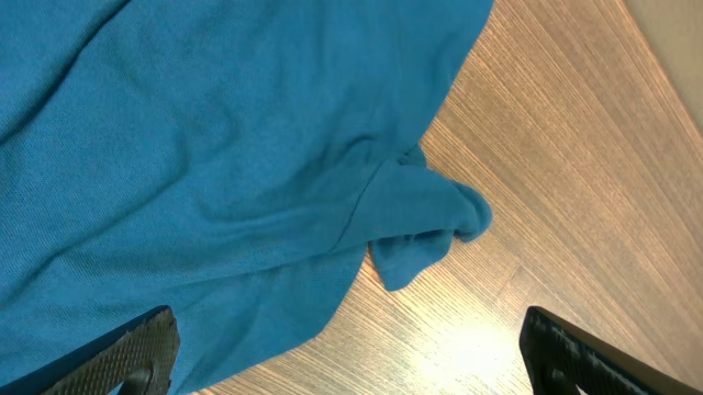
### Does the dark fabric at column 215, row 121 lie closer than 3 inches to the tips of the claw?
no

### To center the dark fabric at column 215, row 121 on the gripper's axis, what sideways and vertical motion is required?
left by 3.1 inches, then up by 0.8 inches

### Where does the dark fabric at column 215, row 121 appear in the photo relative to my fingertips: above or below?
above

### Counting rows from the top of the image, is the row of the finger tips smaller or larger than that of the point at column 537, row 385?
smaller

